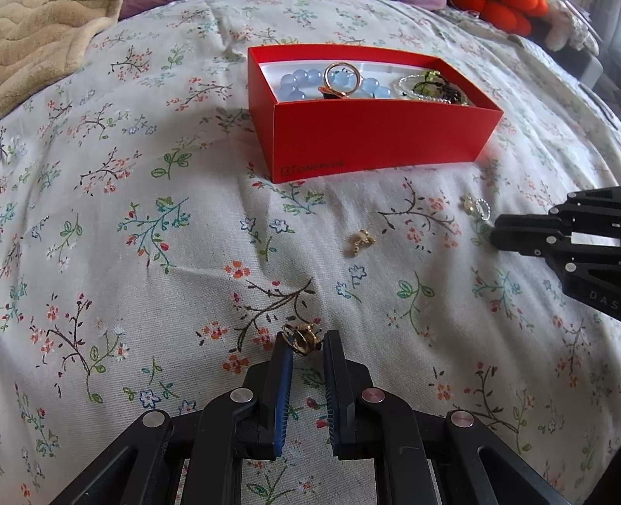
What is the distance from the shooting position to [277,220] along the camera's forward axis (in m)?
0.152

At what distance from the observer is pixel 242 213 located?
15.0 centimetres

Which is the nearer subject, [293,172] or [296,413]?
[296,413]

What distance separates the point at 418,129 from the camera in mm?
161

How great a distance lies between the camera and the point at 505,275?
15.7 centimetres

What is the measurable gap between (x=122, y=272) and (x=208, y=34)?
304 mm

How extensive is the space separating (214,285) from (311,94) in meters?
0.127

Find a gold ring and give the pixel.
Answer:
(302, 339)

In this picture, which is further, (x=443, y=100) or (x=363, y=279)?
(x=443, y=100)

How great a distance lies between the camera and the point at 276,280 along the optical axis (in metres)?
0.136

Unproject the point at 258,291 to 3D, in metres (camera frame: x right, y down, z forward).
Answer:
(-0.024, 0.014, 0.131)

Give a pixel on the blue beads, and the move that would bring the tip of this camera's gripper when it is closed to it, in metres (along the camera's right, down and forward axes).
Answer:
(290, 87), offset (-0.013, -0.145, 0.027)

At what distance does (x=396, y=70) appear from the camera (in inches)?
7.81

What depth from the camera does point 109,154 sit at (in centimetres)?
16.6

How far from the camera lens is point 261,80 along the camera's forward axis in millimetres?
144

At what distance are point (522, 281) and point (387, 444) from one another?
16.2cm

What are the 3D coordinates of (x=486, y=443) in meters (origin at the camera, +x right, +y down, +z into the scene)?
(0.045, 0.047, 0.052)

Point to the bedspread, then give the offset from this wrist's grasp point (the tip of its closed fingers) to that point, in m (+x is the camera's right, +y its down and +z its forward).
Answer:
[116, 232], offset (-0.113, -0.051, 0.007)

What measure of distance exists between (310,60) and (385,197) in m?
0.125

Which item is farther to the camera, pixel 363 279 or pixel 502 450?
pixel 363 279
